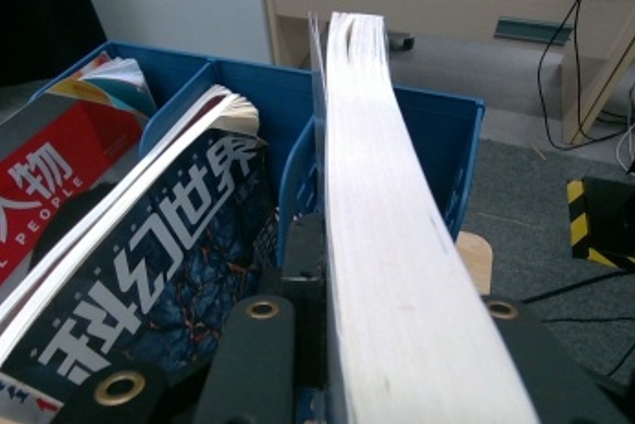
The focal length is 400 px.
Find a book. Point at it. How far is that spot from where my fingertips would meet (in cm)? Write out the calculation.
Where the fingertips would meet: pixel (353, 243), depth ≈ 11.2 cm
Book: pixel (133, 300), depth ≈ 20.1 cm
Ahead = object depth − fingertip depth = 20.1 − 11.2 = 8.9 cm
Right of the fingertips ≈ -10.4 cm
Down from the fingertips ≈ 3.4 cm
Distance = √(ahead² + right² + down²) = √(8.9² + (-10.4)² + 3.4²) = 14.1 cm
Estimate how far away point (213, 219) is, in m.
0.254
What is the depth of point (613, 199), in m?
1.254
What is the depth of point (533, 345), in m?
0.066
